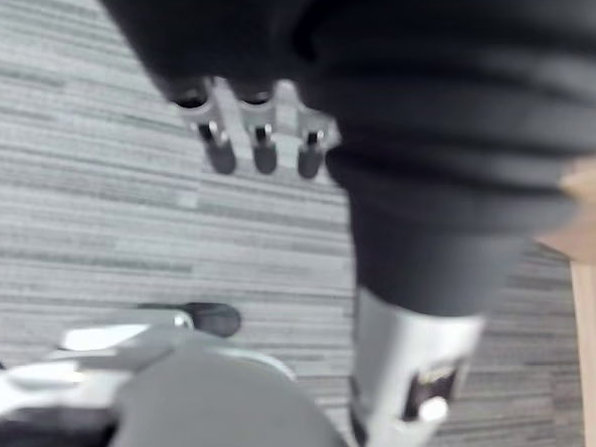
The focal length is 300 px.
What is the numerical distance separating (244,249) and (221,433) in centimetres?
47.5

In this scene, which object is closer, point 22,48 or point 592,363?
point 22,48

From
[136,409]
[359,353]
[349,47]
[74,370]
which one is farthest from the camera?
[74,370]

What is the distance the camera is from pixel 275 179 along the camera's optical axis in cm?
62.6

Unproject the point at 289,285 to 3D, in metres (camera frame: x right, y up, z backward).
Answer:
(-0.016, -0.122, -0.595)

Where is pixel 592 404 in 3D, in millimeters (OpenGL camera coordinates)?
(771, -474, -749)

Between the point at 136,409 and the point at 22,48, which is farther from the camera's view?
the point at 22,48

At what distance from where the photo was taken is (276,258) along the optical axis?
0.596 metres

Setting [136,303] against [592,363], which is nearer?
[136,303]

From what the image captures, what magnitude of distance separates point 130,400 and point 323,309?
49.9 cm

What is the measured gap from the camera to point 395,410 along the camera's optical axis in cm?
8.3

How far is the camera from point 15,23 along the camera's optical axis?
0.547 m

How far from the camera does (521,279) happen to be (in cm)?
78.7

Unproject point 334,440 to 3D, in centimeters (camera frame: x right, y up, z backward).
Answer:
(1.5, -8.9, -12.2)

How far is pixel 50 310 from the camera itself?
0.493 meters

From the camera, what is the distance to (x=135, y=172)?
560mm

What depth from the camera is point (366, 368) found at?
8.2 cm

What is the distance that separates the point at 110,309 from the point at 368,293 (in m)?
0.570

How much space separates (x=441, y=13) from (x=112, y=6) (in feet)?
0.192

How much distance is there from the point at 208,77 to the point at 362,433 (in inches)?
4.47

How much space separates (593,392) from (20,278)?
1.290 m

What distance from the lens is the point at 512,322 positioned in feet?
2.467

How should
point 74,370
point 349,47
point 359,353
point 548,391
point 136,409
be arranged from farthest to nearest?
point 548,391 > point 74,370 > point 136,409 > point 359,353 > point 349,47
